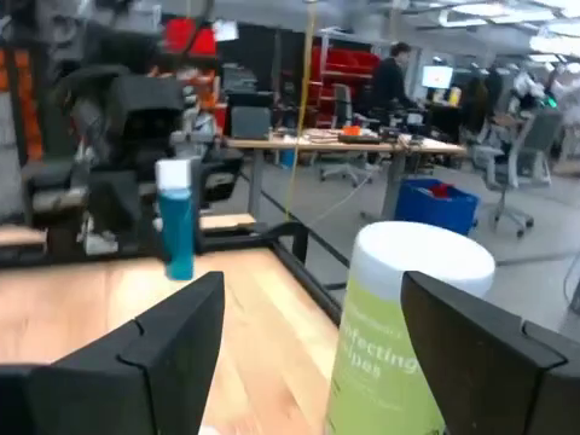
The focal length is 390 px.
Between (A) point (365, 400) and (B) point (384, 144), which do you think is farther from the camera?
(B) point (384, 144)

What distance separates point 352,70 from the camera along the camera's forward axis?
4949 millimetres

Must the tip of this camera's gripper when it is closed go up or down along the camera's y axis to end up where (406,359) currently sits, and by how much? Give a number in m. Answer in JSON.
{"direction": "down", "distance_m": 0.085}

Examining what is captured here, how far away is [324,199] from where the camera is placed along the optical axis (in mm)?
3865

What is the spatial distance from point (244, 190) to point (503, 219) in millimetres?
2461

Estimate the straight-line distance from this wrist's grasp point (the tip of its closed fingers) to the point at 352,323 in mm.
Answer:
218

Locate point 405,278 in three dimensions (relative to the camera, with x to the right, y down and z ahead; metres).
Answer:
(0.031, 0.017, 0.106)

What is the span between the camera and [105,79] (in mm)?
315

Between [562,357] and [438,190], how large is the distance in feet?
11.119

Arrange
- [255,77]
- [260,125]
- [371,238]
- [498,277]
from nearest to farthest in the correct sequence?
[371,238] < [260,125] < [498,277] < [255,77]

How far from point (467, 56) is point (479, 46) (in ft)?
0.609

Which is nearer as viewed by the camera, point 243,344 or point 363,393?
point 363,393

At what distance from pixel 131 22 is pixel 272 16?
205.34 inches

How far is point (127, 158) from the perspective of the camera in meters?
0.312

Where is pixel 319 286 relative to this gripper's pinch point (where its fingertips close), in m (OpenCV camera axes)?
(0.040, 0.091, 0.507)

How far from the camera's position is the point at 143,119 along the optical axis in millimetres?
293

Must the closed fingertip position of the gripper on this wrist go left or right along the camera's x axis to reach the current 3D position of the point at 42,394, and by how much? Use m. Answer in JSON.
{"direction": "left", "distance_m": 0.029}

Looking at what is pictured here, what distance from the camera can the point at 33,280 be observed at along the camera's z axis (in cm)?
58.1

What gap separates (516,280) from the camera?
2607mm

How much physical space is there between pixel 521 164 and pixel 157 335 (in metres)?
3.857

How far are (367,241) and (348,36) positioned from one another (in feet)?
18.215

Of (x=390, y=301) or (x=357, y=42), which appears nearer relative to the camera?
(x=390, y=301)

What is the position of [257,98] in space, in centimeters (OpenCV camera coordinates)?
(-19.0, -70.0, 229.0)

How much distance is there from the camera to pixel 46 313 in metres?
0.511

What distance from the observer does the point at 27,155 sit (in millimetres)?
2306

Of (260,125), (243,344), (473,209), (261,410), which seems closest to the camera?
(261,410)

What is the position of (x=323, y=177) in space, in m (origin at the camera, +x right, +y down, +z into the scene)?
(0.397, -0.489, 4.749)
